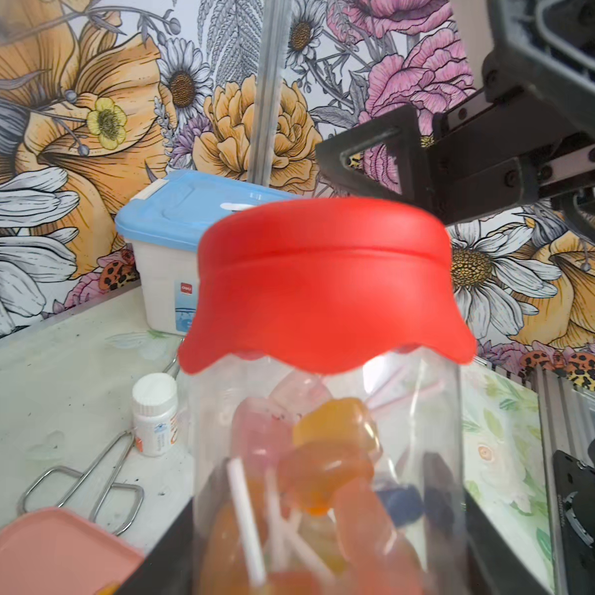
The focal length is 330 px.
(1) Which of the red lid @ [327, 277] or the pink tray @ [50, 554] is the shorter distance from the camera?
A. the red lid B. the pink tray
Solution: A
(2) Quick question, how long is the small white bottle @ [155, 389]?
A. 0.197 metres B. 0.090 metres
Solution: B
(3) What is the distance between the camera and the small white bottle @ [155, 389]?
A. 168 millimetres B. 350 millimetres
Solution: B
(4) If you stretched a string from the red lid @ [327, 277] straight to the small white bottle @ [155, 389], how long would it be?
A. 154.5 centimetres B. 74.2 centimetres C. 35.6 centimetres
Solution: C
